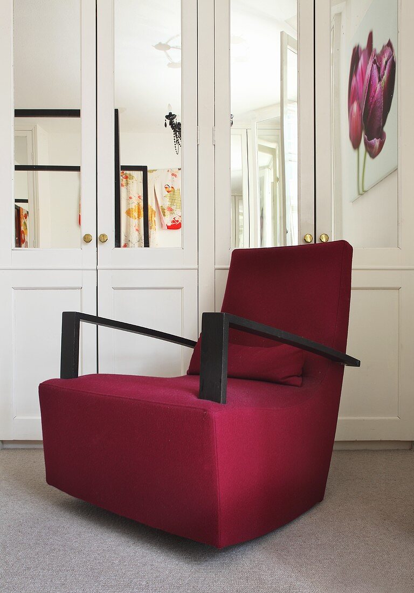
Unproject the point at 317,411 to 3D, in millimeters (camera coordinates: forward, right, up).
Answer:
(1521, 320, -333)

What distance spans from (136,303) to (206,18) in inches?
51.4

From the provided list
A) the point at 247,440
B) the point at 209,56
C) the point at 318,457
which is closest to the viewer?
the point at 247,440

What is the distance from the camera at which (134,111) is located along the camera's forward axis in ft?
7.70

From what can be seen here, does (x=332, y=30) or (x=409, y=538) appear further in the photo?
(x=332, y=30)

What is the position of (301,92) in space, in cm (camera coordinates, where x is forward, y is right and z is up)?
(234, 42, 91)

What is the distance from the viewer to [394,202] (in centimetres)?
233

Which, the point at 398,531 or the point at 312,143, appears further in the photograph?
the point at 312,143

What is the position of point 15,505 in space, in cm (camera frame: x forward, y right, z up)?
(165, -60, -66)

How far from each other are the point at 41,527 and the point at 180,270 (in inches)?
47.6

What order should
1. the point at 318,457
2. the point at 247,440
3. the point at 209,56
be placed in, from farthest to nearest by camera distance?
the point at 209,56, the point at 318,457, the point at 247,440

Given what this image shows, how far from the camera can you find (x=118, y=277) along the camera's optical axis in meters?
2.34

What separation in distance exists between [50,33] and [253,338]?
5.50ft

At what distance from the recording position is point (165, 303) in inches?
92.3

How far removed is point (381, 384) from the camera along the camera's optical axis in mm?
2318

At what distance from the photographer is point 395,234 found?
2.32 m

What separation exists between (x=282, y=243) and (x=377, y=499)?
1.14 metres

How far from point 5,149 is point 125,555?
1.83 meters

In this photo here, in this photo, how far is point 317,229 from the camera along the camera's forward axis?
233 centimetres

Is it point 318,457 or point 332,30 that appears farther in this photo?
point 332,30

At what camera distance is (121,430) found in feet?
4.47

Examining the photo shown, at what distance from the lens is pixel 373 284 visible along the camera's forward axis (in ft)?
7.59

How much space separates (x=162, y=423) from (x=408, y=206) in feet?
5.29
